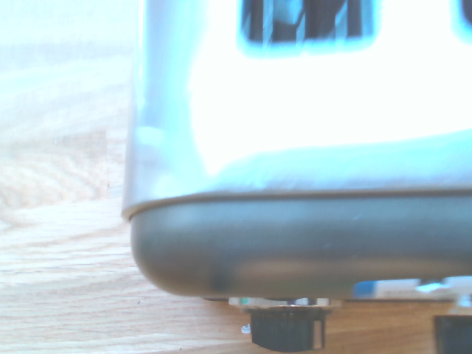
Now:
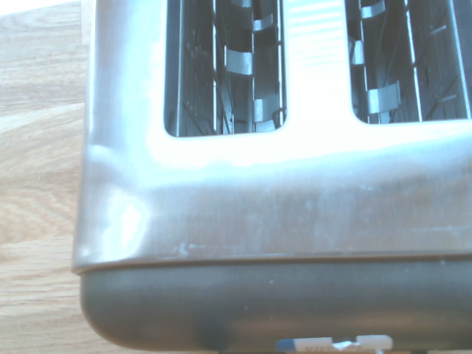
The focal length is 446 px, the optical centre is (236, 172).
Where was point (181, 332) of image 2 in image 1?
[251, 274]
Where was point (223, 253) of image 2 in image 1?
[304, 185]
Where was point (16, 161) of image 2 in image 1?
[31, 125]
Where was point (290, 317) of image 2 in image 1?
[377, 256]
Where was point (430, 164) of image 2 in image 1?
out of view
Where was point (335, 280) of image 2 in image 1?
[430, 216]
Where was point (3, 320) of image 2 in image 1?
[17, 288]
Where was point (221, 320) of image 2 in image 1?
[299, 259]
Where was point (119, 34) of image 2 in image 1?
out of view
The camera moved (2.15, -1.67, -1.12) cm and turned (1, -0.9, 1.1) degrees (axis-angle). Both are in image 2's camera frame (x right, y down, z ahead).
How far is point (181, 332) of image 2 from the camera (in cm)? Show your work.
Match in image 1: (251, 274)
Lens distortion: small
With the camera's turn undone = (251, 274) rotated by (-1, 0.9, -1.1) degrees = (260, 282)
Disparity in x = 260 - 181 = 79 px
Pixels from centre = 260 - 236 = 24 px
Depth = (focal length * move right - pixels from centre * move ahead) / disparity = (446 * 2.15 - 24 * (-1.12)) / 79 = (958.9 - (-26.88)) / 79 = 985.78 / 79 = 12.5 cm
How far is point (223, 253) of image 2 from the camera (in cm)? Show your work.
Match in image 1: (304, 185)
Lens distortion: small
With the camera's turn undone = (304, 185) rotated by (-1, 0.9, -1.1) degrees = (312, 191)
Disparity in x = 312 - 223 = 89 px
Pixels from centre = 312 - 236 = 76 px
Depth = (focal length * move right - pixels from centre * move ahead) / disparity = (446 * 2.15 - 76 * (-1.12)) / 89 = (958.9 - (-85.12)) / 89 = 1044.02 / 89 = 11.7 cm
